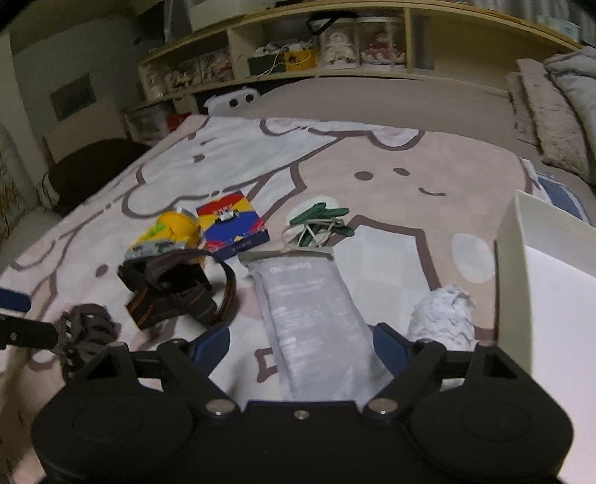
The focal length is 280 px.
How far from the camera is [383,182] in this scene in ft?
1.051

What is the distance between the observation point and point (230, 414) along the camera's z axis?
52mm

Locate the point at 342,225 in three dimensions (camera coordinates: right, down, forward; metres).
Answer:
(0.038, -0.032, 0.270)

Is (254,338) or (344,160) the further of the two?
(344,160)

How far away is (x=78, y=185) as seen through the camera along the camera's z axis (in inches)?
32.02

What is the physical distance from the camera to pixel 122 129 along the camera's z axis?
138.4 cm

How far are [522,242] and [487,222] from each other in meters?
0.117

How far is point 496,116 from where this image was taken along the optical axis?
1.714 ft

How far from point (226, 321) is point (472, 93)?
900mm

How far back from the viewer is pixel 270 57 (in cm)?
93.6

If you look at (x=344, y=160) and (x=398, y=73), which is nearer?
(x=344, y=160)

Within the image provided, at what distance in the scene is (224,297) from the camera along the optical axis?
8.47 inches

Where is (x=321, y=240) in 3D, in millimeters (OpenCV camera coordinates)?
(16, -17, 262)

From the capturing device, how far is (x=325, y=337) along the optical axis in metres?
0.179

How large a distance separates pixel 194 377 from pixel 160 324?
177 millimetres

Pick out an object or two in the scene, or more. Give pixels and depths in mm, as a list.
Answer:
- yellow domed headlamp [168,235]: 231 mm
- shallow white rectangular box [509,261]: 173 mm
- soft blanket [373,194]: 306 mm

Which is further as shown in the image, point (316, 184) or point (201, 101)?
point (201, 101)

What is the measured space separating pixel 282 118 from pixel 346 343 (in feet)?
1.551
